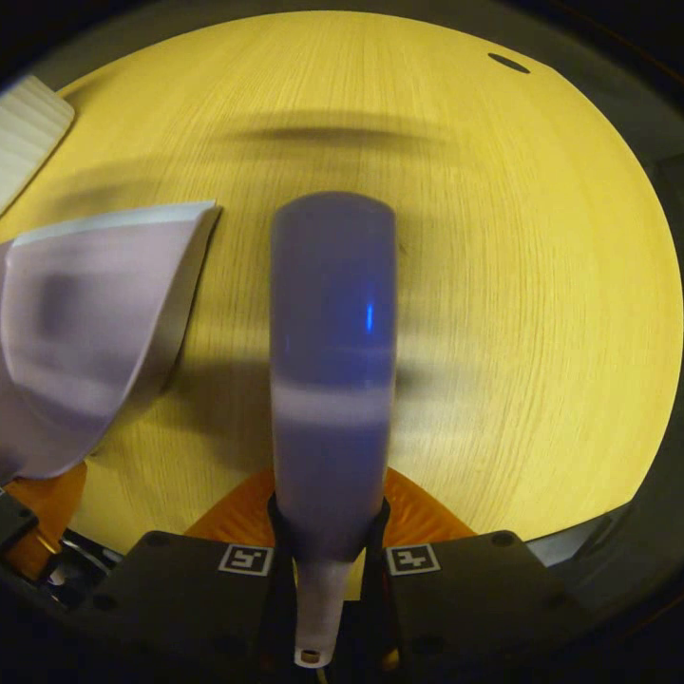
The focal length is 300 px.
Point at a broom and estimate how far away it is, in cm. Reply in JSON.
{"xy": [333, 360], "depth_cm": 7.5}
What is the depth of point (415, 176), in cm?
11.9
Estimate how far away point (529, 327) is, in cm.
12.6
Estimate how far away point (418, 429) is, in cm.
13.7
